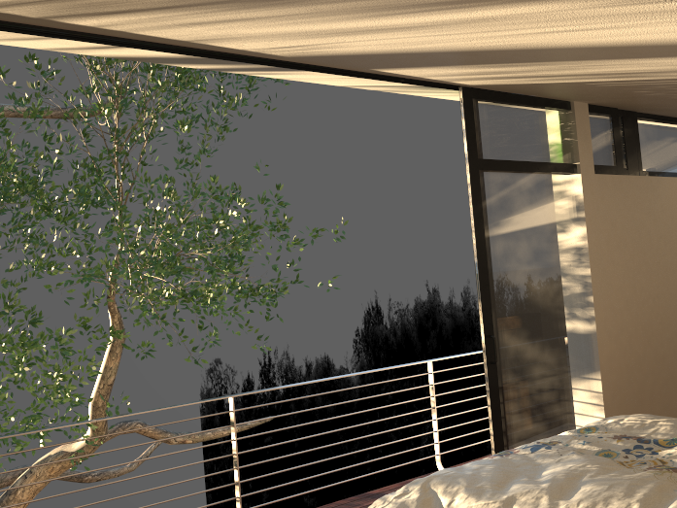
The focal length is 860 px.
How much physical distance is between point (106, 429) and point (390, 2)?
872 cm

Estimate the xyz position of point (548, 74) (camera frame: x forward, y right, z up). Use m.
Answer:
(4.38, 1.09, 0.94)

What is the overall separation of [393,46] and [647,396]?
3.57m

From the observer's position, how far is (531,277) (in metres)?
5.31

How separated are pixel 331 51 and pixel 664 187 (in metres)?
3.54

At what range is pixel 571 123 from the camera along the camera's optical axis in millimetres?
5711

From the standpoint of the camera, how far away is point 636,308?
597cm

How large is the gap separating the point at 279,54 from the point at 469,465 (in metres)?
2.04

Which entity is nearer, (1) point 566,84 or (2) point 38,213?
(1) point 566,84

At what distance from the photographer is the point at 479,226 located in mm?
5031

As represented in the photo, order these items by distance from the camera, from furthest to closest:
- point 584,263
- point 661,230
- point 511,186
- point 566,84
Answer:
1. point 661,230
2. point 584,263
3. point 511,186
4. point 566,84

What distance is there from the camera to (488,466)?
340 centimetres

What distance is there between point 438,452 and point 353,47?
341 cm

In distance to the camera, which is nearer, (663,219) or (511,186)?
(511,186)

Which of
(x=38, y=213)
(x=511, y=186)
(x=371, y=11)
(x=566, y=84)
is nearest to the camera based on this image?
(x=371, y=11)

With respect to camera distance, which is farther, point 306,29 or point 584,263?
point 584,263

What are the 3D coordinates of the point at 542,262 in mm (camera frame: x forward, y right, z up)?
(5389, 1297, -56)

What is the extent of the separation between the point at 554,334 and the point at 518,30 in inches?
106

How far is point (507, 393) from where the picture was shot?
16.6 feet

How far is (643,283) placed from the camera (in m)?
6.05

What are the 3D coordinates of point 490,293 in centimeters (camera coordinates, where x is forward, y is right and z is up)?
(506, 91, -24)

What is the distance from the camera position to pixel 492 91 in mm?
5211

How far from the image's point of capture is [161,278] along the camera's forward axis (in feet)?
26.6
